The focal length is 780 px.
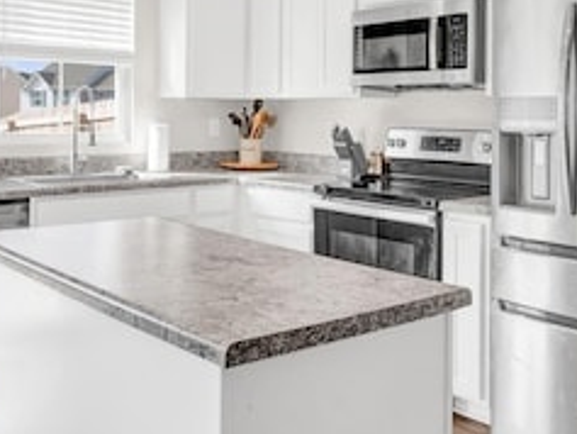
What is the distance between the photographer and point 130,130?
15.5 ft

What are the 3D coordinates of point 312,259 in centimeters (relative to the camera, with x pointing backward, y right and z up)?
(-196, 6, -10)

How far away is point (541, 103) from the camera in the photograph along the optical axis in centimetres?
290

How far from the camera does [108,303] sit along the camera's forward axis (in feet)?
5.07

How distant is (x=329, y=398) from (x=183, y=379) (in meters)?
0.27

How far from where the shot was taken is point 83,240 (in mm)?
2118

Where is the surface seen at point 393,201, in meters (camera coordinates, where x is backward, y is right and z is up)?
(-3.58, 0.46, 0.08)

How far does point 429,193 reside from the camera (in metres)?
3.84

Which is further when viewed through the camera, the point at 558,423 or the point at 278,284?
the point at 558,423

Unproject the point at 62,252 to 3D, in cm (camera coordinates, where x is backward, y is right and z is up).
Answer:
(-195, -57, -8)

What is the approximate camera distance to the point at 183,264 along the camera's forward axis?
186cm

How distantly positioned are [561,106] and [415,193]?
1.11m

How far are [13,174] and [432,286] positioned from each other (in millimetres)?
3117

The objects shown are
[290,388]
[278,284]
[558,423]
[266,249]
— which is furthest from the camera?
[558,423]

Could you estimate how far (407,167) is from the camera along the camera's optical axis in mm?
4184

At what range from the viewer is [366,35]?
13.1 feet

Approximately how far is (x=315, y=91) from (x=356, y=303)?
2996mm

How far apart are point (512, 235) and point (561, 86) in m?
0.59

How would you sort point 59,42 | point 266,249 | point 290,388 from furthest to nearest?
point 59,42, point 266,249, point 290,388

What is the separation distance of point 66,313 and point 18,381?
1.17 ft

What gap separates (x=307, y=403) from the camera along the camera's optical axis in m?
1.45

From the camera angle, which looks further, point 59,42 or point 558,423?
point 59,42
